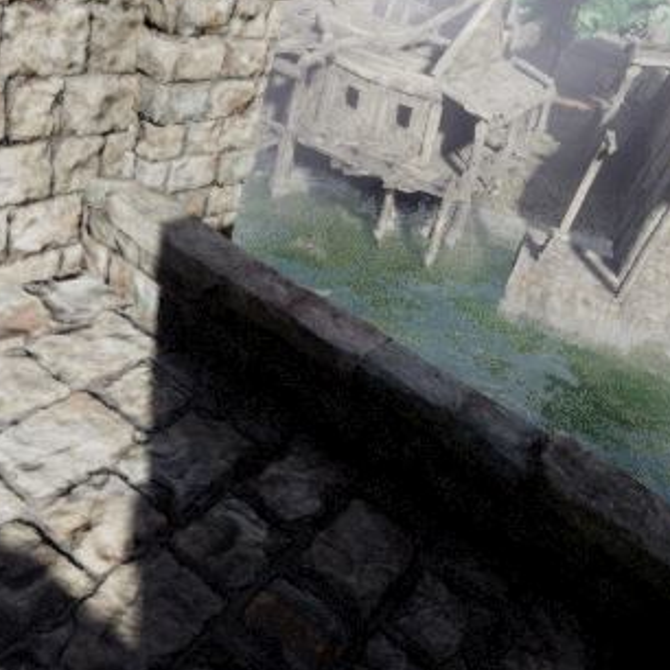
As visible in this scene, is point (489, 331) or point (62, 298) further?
point (489, 331)

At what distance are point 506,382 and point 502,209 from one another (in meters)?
12.6

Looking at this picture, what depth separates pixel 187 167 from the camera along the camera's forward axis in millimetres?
5944

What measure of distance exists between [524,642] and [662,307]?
22670mm

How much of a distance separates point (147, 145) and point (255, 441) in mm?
2517

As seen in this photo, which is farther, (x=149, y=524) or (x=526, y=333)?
(x=526, y=333)

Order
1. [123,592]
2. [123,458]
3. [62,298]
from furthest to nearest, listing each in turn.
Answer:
1. [62,298]
2. [123,458]
3. [123,592]

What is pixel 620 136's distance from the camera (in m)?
40.7

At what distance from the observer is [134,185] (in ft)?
18.7

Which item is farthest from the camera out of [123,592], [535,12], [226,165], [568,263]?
[535,12]

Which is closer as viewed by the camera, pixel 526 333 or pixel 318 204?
pixel 526 333

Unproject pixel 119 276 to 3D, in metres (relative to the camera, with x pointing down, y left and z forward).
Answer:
(-0.48, 1.78, 5.68)

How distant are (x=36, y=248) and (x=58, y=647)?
321cm

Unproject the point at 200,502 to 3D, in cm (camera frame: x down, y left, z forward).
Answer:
(100, 82, 423)

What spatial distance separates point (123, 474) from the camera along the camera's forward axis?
167 inches

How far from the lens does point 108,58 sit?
16.4ft

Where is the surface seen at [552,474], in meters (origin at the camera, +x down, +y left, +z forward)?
(0.81, -1.27, 4.17)

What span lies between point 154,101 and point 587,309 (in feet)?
68.9

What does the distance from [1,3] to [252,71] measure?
224 centimetres

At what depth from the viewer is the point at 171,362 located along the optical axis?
17.1 ft

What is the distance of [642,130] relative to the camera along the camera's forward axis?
34.4 meters

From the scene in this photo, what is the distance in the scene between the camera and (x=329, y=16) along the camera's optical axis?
3400cm

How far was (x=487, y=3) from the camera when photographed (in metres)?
27.6
